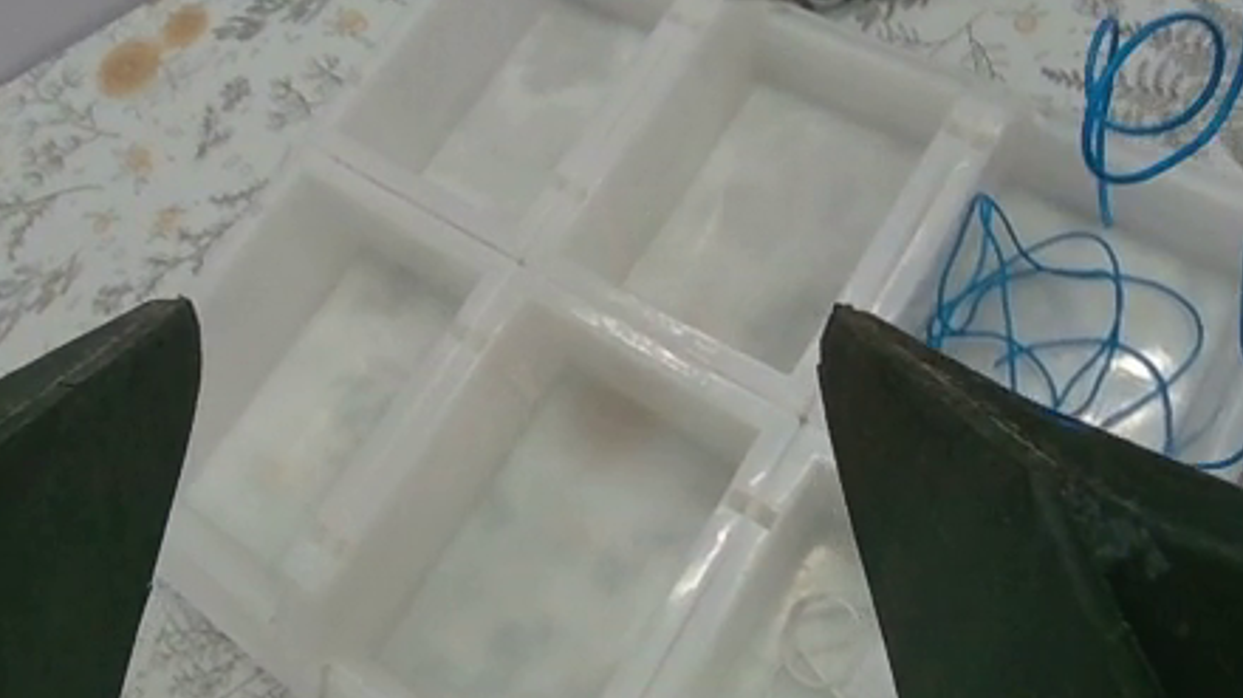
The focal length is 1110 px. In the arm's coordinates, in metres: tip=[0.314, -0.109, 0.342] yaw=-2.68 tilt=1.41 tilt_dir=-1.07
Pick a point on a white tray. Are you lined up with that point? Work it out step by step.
White tray: pixel (515, 501)
Where the gripper would land if lowered straight down: (691, 632)
Offset right in the picture ≈ -0.076 m
Offset up in the picture ≈ 0.066 m
Picture right, in the arm's axes = (cos(yaw), sin(yaw)) = (cos(-2.68), sin(-2.68)) = (-0.895, -0.445)
Picture up, in the arm's axes = (-sin(yaw), cos(yaw)) = (0.445, -0.895)
Move = offset right × picture right + offset up × picture up = -0.076 × (-0.895, -0.445) + 0.066 × (0.445, -0.895) = (0.097, -0.025) m
Target = tip + move = (0.314, -0.109) + (0.097, -0.025) = (0.411, -0.134) m
Distance to move = √(0.097² + (-0.025)²) = 0.100 m
Lined up (within 0.02 m)? 0.100 ≥ 0.02, so no
